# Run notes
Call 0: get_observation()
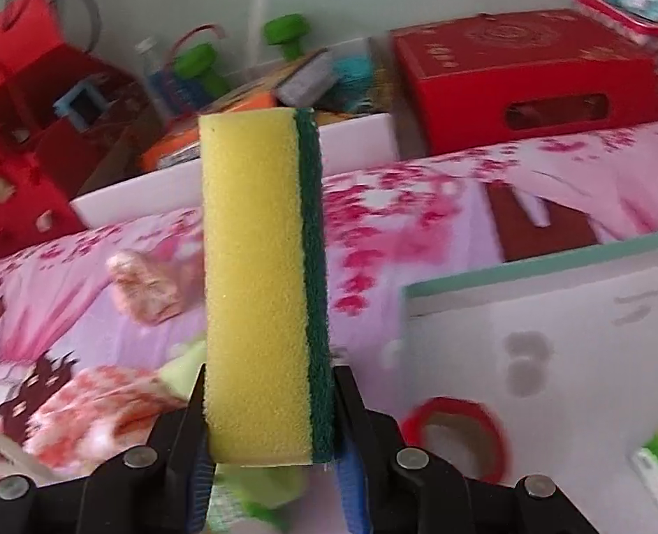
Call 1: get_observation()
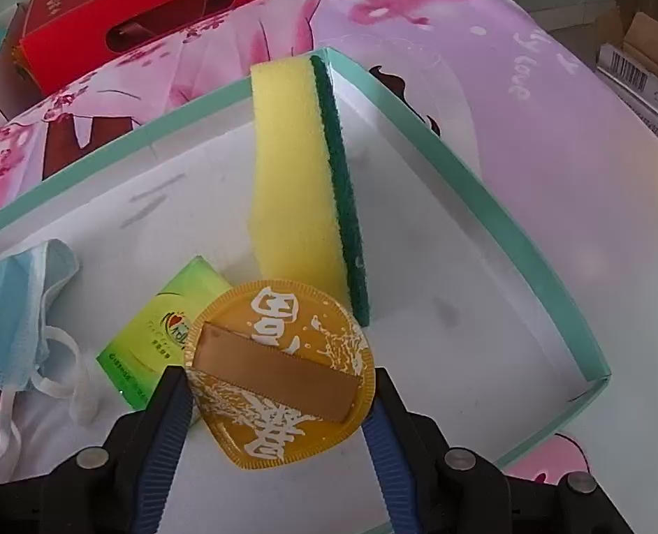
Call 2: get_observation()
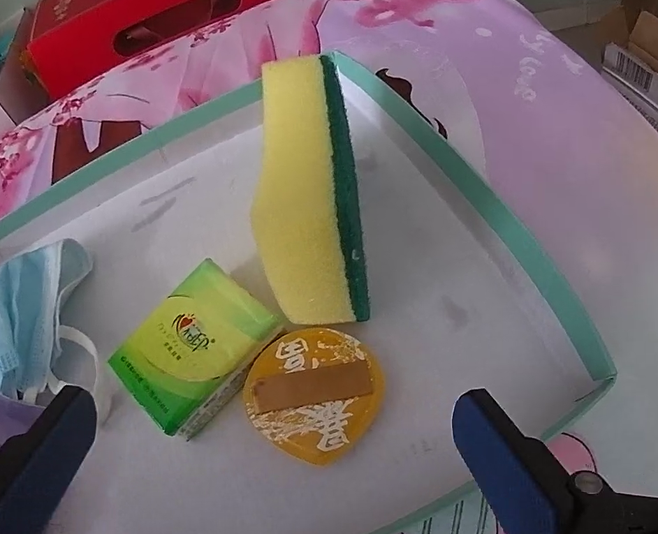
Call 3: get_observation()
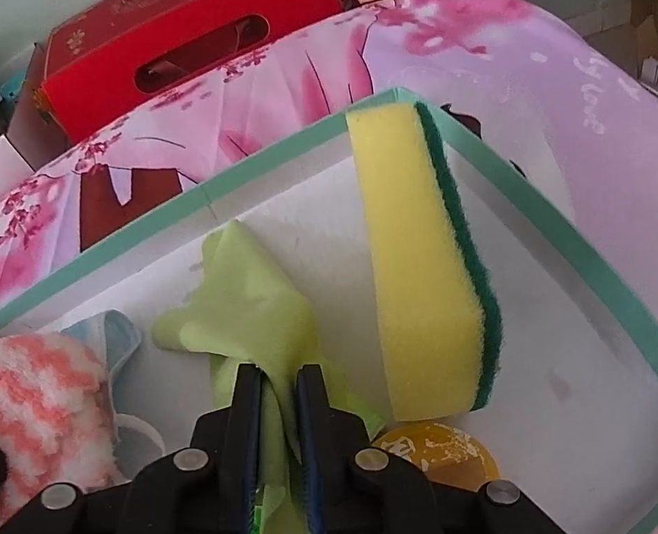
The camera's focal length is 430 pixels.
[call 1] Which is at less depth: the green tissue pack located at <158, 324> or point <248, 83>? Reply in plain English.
The nearer to the camera, of the green tissue pack located at <158, 324> and point <248, 83>, is the green tissue pack located at <158, 324>.
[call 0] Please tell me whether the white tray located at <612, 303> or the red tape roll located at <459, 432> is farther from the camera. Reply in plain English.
Comparing the red tape roll located at <459, 432> and the white tray located at <612, 303>, the more distant object is the white tray.
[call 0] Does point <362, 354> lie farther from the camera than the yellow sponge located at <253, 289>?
yes
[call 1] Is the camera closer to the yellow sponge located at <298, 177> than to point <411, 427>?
no
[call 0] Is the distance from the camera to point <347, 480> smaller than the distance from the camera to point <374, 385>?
yes
